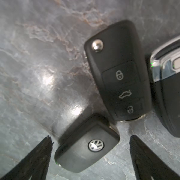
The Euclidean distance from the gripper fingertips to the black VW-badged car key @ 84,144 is 1.5 cm.
